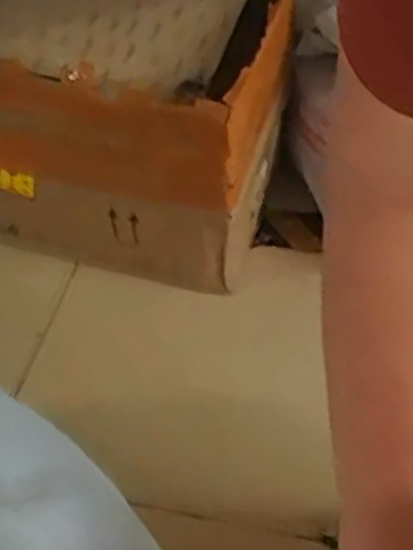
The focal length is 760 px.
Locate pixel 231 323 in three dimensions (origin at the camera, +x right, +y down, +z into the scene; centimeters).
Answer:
(4.2, 8.1, 128.2)

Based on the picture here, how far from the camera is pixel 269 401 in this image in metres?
1.27

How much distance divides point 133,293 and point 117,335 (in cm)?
8.0

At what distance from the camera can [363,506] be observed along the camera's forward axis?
0.33 m

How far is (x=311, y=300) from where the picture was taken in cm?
132.1

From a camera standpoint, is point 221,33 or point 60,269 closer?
point 221,33

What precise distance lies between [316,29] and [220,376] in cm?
63.6

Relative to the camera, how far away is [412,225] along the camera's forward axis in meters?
0.35

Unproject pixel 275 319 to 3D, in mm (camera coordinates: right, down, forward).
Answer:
(119, 77, 1302)

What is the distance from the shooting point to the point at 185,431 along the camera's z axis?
4.005 feet

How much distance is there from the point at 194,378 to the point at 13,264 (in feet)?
1.25

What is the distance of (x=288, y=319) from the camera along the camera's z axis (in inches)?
51.37

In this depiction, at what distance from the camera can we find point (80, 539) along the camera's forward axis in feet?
1.82

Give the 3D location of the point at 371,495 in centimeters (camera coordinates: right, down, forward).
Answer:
(7.3, 9.7, 33.3)

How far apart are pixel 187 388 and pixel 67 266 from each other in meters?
0.31

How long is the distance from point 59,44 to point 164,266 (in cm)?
38.1

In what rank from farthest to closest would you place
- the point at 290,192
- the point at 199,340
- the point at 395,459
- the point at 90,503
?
the point at 290,192
the point at 199,340
the point at 90,503
the point at 395,459

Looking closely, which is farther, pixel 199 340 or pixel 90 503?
pixel 199 340

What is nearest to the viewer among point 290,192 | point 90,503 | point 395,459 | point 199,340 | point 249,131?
point 395,459

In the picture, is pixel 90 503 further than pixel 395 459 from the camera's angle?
Yes

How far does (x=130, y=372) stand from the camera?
47.81 inches

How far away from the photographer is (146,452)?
3.901ft

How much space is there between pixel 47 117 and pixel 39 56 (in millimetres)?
88
